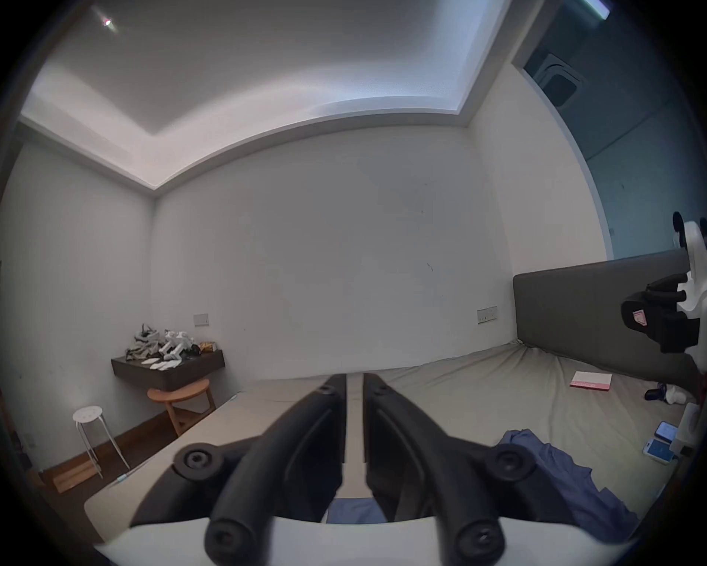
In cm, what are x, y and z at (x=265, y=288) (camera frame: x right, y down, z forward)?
(-62.5, 4.1, 140.8)

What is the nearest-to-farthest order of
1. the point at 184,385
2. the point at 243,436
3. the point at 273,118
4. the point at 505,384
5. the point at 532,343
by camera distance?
1. the point at 243,436
2. the point at 505,384
3. the point at 184,385
4. the point at 532,343
5. the point at 273,118

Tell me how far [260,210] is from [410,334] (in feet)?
4.592

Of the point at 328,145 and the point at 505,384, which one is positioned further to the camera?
the point at 328,145

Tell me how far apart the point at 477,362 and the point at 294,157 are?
1983mm

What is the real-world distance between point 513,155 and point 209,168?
2485 mm

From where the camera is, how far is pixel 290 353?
1373mm

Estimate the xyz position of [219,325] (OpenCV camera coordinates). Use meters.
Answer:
(-1.050, 0.330, 1.418)

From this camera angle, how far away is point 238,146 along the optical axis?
52.79 inches

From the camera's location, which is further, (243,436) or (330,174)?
(330,174)

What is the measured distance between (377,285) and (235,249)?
109.5 centimetres

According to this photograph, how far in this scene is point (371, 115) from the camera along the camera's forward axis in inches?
51.10

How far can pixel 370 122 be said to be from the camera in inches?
53.89

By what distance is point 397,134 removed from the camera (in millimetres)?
1415

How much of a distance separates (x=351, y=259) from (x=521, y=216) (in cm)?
124.2

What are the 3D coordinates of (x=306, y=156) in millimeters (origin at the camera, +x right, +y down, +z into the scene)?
(-366, -993, 1445)

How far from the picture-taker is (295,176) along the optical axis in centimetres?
144.0

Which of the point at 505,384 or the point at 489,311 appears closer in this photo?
the point at 505,384

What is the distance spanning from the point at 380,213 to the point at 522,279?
1106mm

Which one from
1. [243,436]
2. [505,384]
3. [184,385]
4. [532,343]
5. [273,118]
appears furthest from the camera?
[273,118]

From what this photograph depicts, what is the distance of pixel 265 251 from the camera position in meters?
1.422

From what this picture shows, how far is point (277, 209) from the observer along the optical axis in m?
1.434

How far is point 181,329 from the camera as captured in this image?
1436 mm
